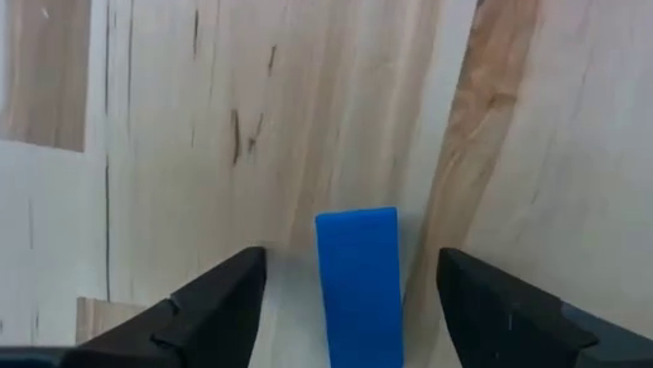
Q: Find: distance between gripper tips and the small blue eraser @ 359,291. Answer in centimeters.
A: 0.6 cm
